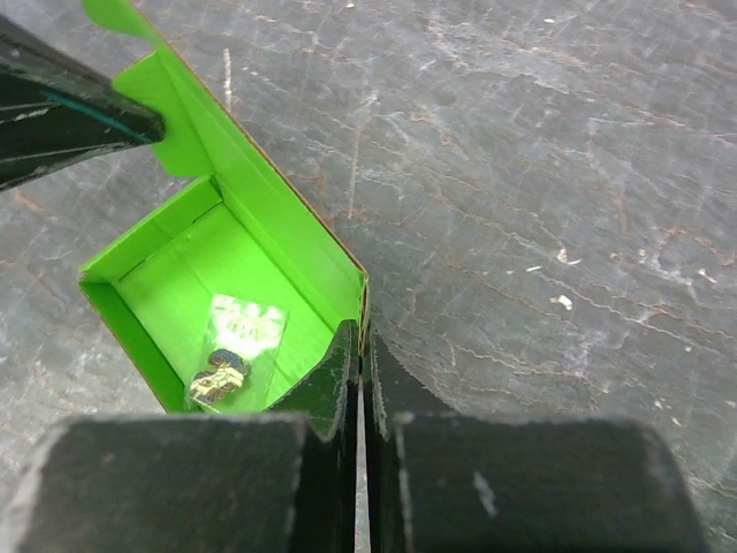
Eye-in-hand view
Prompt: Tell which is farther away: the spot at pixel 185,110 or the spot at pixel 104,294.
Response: spot at pixel 104,294

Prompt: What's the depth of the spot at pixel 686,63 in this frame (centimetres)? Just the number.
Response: 27.0

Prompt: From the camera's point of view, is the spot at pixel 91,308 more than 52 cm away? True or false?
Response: False.

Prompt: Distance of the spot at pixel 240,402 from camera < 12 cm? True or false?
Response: False.

